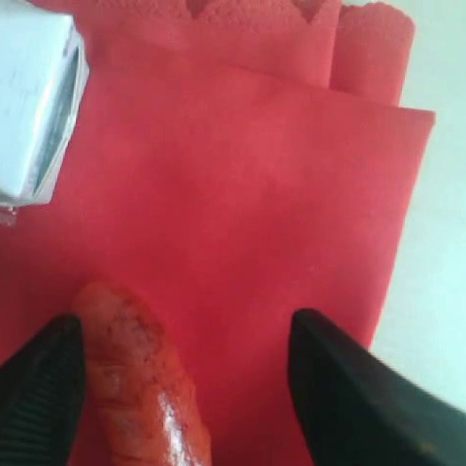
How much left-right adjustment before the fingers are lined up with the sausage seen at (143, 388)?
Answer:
11 millimeters to the left
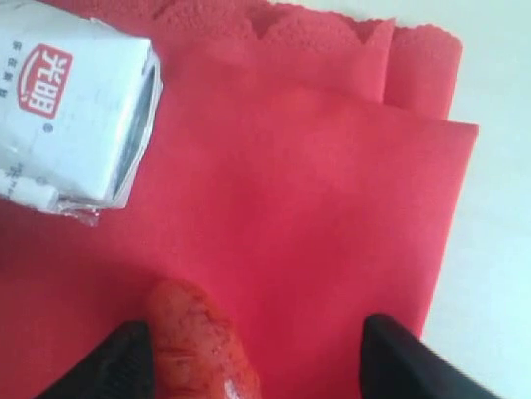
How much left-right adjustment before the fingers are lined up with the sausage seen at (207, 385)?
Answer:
14 millimeters to the left
